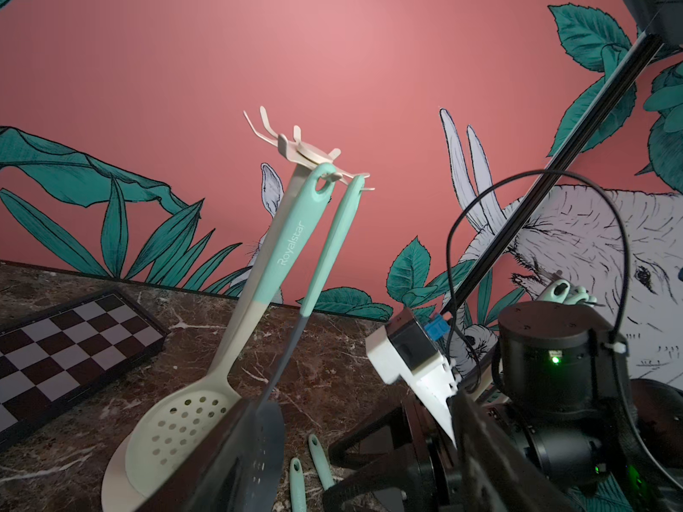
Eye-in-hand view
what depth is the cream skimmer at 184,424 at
Approx. 28.3 cm
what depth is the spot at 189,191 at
Approx. 54.0 cm
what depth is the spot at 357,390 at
Approx. 61.5 cm
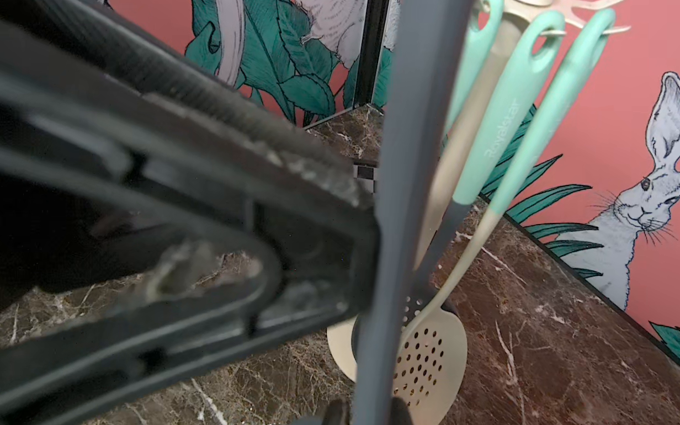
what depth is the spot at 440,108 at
Approx. 4.2 cm
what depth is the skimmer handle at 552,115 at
Approx. 18.0 cm
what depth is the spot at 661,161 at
Approx. 45.9 cm
